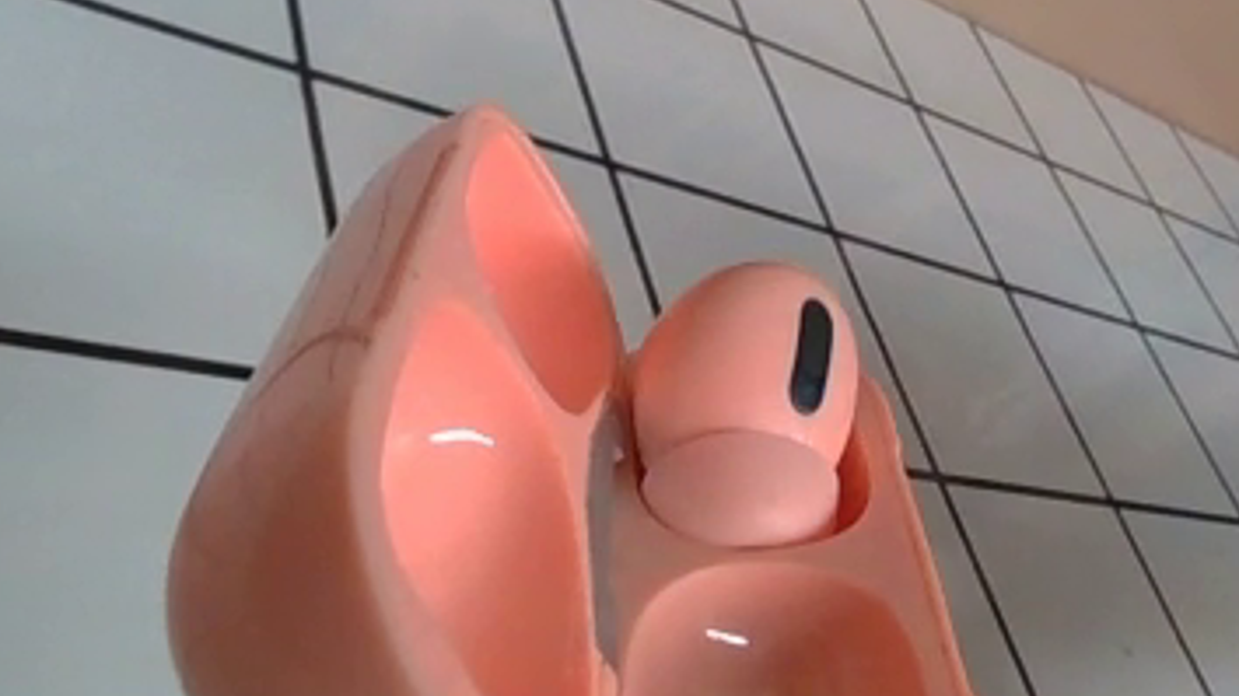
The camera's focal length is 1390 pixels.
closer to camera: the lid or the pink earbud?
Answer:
lid
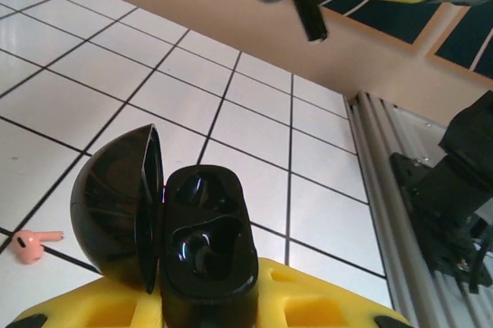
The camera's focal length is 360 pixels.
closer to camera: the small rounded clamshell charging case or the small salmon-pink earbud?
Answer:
small rounded clamshell charging case
